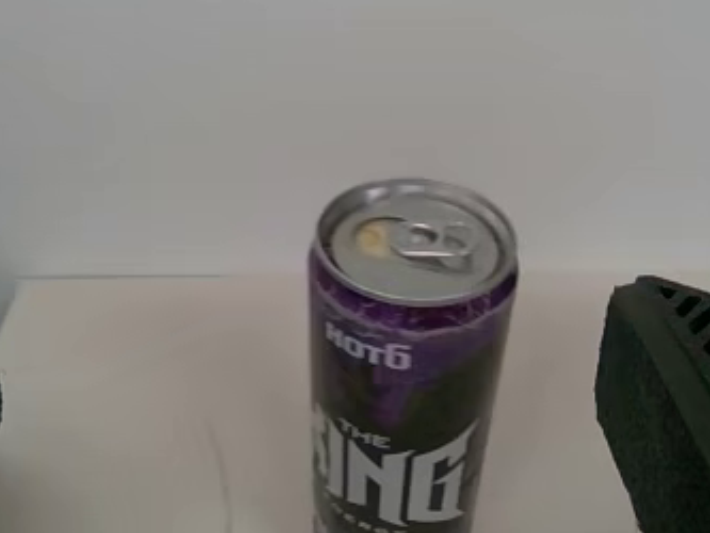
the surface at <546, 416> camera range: 37 centimetres
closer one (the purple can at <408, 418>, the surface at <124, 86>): the purple can at <408, 418>
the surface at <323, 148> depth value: 39 centimetres
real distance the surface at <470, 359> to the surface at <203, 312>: 23 centimetres
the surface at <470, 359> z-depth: 22 centimetres
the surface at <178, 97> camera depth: 37 centimetres
